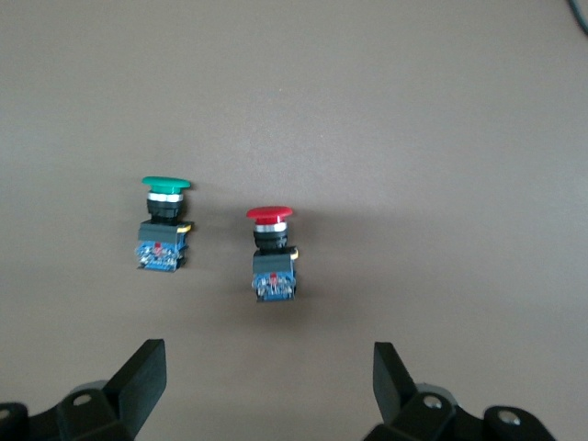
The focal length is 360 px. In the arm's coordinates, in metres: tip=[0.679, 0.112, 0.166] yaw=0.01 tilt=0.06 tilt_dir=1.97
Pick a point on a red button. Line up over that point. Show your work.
Red button: at (271, 256)
Where the gripper would land: (285, 283)
Error right in the image ≈ -0.012 m
Error up in the image ≈ 0.022 m
Image right, in the arm's axes = (cos(yaw), sin(yaw)) = (cos(0.01), sin(0.01)) = (1.000, 0.010)
Image up, in the arm's axes = (-sin(yaw), cos(yaw)) = (-0.010, 1.000)
Move = error right * image right + error up * image up = -0.012 * (1.000, 0.010) + 0.022 * (-0.010, 1.000) = (-0.012, 0.022) m
Goal = tip + move = (0.679, 0.112) + (-0.012, 0.022) = (0.667, 0.134) m
Distance to move = sqrt((-0.012)^2 + 0.022^2) = 0.025 m
Lined up before moving (within 0.02 m)? 0.025 >= 0.02, so no
